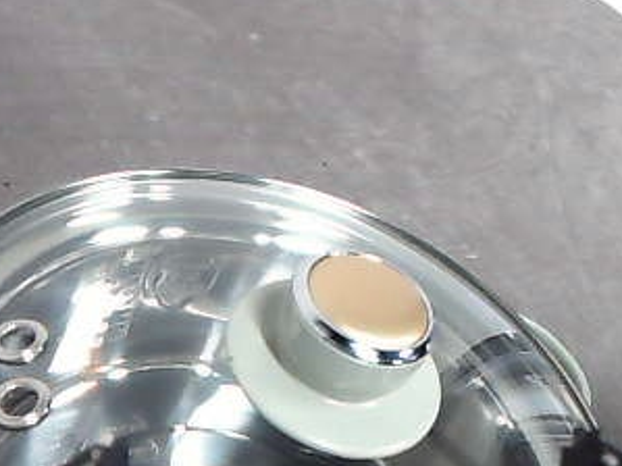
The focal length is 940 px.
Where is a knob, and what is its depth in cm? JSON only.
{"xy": [354, 323], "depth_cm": 25.6}
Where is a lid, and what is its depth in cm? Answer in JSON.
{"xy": [231, 462], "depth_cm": 40.7}
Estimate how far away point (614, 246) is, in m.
0.729
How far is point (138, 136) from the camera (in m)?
0.603
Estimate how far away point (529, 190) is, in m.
0.741
